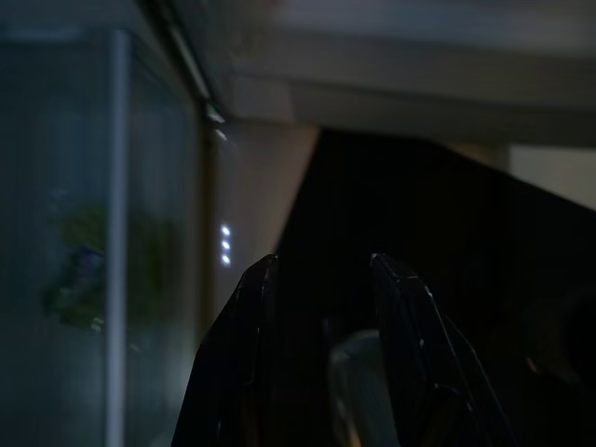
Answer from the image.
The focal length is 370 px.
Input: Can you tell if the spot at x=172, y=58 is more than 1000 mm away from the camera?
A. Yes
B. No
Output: B
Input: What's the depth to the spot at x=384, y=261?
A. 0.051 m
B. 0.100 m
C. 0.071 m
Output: B
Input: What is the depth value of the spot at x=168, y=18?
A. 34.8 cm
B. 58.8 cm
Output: A
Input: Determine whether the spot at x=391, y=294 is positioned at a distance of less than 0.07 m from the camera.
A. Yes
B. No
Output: B
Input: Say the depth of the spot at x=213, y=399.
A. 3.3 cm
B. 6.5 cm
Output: B
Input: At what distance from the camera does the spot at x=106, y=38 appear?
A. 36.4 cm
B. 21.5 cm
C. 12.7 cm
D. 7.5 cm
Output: A
